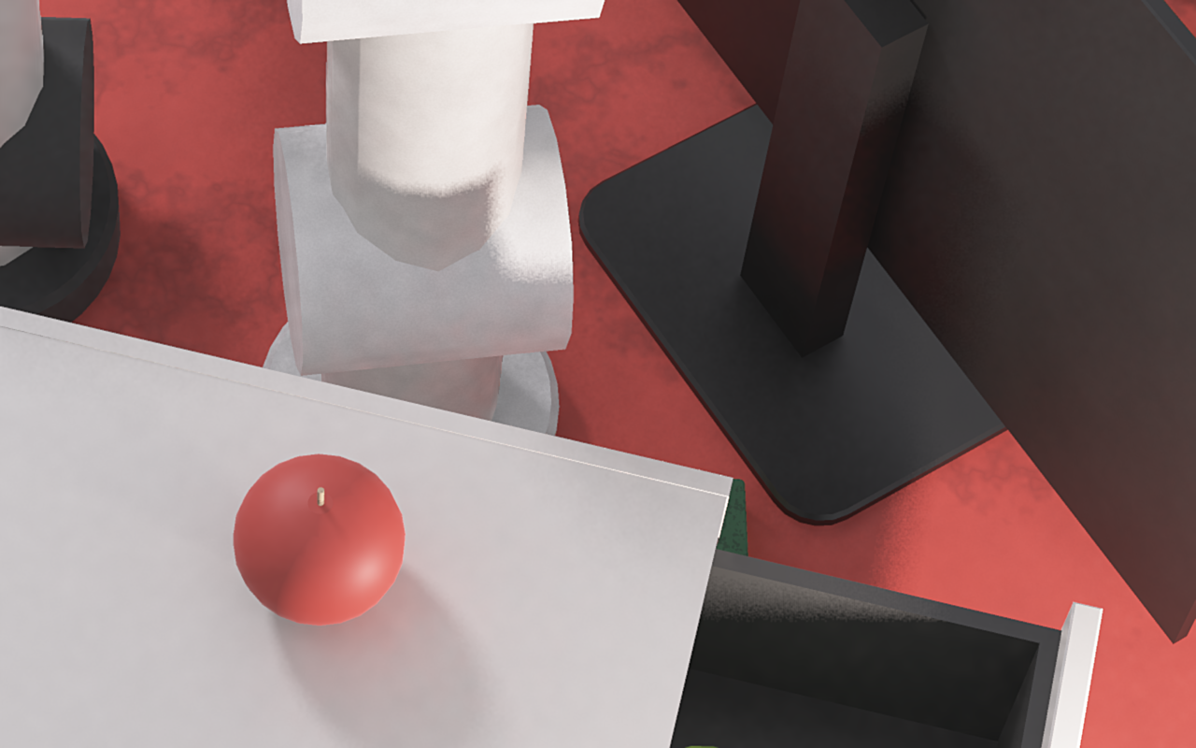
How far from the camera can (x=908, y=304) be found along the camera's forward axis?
184.9cm

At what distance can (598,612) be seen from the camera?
1451 millimetres

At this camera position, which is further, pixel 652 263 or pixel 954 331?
pixel 652 263

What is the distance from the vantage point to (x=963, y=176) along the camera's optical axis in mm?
1644

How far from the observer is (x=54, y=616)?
1432mm

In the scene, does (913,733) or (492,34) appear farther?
(913,733)

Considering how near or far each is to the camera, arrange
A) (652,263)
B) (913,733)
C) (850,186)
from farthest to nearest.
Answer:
(652,263) → (850,186) → (913,733)

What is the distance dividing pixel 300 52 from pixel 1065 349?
1.564 ft

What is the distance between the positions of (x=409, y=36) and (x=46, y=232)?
328mm

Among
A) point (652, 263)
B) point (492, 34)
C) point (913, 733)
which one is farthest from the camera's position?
point (652, 263)

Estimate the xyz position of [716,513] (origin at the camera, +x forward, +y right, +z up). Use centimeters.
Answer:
(147.7, 4.7, -5.6)

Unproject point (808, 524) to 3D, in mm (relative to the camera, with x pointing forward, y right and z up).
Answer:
(1792, 102, -73)

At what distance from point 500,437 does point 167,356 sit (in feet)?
0.454

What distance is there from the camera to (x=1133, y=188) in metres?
1.514

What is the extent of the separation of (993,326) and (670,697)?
0.329 metres

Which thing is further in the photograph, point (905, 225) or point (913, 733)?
point (905, 225)

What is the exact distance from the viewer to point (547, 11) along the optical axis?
1452mm

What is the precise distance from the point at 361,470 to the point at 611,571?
114mm

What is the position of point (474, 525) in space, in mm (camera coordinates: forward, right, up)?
(1466, -49, -60)

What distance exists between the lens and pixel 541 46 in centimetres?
192.0

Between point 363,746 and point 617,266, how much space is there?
1.586 ft

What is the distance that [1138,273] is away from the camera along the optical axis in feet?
5.066

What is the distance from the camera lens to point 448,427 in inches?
58.51
